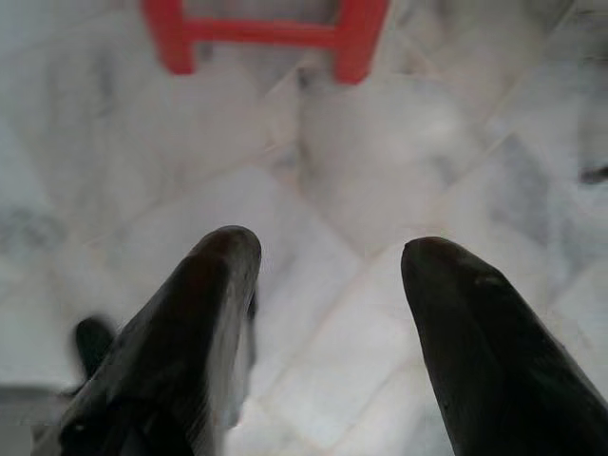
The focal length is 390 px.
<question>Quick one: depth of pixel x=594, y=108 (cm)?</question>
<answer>78.7 centimetres</answer>
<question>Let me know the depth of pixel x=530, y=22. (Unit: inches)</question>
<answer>31.7 inches</answer>
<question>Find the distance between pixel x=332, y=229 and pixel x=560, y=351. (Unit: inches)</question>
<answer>22.1 inches</answer>
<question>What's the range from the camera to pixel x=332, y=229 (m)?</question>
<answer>0.649 metres</answer>
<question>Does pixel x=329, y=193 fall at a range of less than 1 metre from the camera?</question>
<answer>Yes</answer>
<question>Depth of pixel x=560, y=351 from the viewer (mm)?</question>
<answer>89 millimetres</answer>
